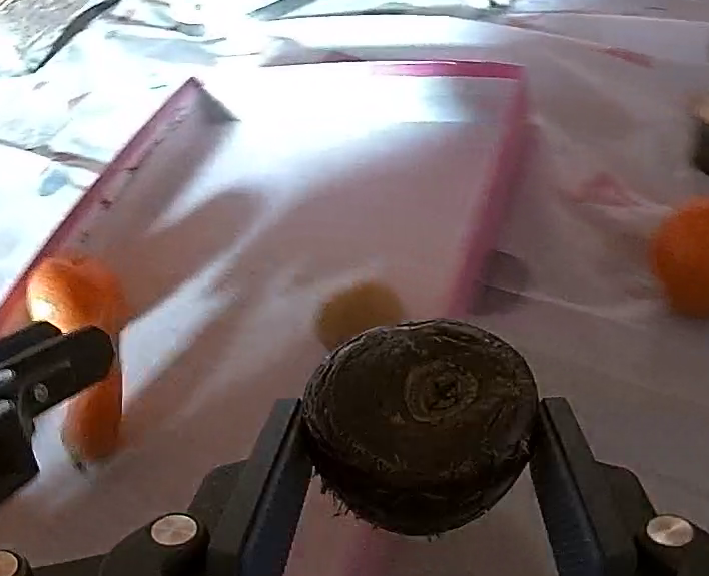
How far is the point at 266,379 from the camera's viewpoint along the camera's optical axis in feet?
0.697

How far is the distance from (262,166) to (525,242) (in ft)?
0.444

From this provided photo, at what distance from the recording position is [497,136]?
26.0cm

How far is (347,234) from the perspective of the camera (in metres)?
0.247

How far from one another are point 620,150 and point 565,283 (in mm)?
78

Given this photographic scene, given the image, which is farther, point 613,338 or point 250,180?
point 250,180

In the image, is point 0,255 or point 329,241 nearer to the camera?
point 329,241

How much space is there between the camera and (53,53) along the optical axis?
1.835 feet

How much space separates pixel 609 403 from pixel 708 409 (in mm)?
32

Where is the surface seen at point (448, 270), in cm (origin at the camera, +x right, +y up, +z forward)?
(3.4, 0.6, 22.0)

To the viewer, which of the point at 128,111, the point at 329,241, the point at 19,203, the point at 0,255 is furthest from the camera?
the point at 128,111

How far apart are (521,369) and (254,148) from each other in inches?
9.03

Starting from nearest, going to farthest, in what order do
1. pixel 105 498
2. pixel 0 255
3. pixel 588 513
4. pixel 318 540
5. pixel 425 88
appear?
pixel 588 513, pixel 318 540, pixel 105 498, pixel 425 88, pixel 0 255

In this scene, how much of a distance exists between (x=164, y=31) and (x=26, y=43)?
7.35 inches

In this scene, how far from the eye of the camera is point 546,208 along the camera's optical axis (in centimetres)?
23.1

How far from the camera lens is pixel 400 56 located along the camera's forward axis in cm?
32.0

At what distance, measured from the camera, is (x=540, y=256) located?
0.217 meters

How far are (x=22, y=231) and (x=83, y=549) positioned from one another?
0.723ft

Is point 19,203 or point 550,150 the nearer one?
point 550,150

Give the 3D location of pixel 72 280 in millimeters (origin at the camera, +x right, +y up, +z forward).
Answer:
(-112, 1, 228)

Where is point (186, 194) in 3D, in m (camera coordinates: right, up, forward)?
(-0.084, 0.045, 0.297)

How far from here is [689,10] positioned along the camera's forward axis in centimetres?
29.4

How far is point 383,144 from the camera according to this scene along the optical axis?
0.278 m
